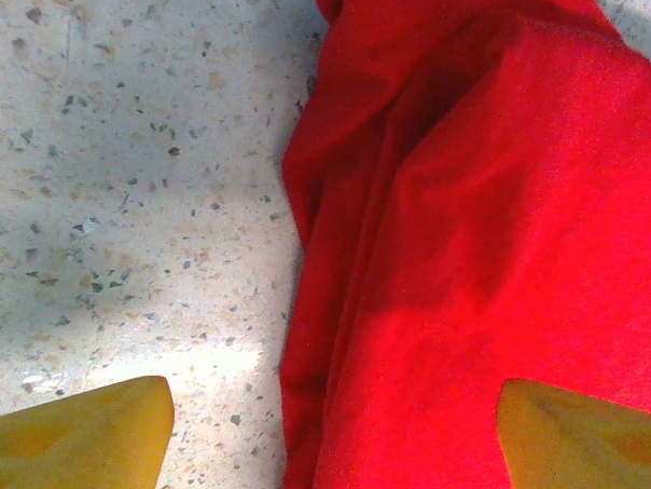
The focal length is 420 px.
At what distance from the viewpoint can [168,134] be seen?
10.5cm

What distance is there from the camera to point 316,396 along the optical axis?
0.133m

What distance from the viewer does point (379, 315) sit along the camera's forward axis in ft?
0.370

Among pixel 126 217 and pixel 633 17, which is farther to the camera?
pixel 633 17

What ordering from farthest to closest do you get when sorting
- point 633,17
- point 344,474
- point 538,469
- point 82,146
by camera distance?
point 633,17 → point 344,474 → point 82,146 → point 538,469

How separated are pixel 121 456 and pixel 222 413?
6.2 centimetres

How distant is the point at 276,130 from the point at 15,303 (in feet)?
0.256

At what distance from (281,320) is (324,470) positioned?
4.6cm

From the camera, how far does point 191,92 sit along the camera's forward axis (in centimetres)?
10.4

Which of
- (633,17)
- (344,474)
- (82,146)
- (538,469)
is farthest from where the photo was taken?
(633,17)

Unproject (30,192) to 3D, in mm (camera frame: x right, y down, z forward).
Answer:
(-68, -12, 96)

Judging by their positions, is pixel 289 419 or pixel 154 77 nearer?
pixel 154 77

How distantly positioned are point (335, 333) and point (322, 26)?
86 mm

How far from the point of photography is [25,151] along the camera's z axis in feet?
0.307

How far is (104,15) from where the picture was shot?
3.66 inches

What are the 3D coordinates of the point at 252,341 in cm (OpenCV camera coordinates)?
(-2.3, 3.0, 13.0)

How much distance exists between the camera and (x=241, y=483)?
5.63 inches

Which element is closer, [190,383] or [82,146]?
[82,146]

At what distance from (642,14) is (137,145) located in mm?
190

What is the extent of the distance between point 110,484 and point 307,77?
10.2 cm

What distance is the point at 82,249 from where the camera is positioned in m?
0.104

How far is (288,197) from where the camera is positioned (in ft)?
0.396

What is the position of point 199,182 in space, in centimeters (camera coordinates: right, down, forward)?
(-3.3, -1.6, 11.1)
